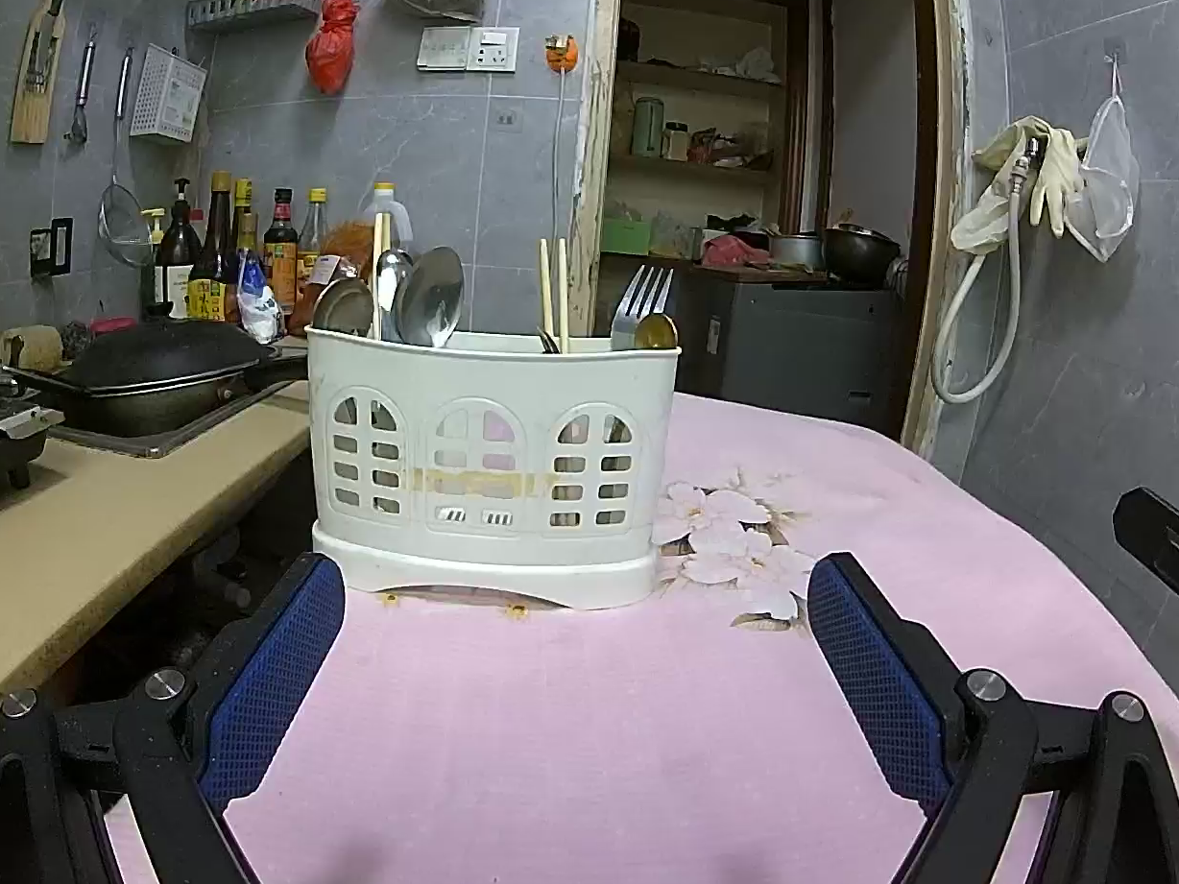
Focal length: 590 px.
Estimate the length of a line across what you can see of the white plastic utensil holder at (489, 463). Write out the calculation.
True span ≈ 17.4 cm
Edges: (314, 451), (662, 481)
Span in pixels = √((662 − 314)² + (481 − 451)²) = 349 px
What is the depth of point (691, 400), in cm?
64.8
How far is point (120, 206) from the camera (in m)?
0.719
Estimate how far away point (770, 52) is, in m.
2.025
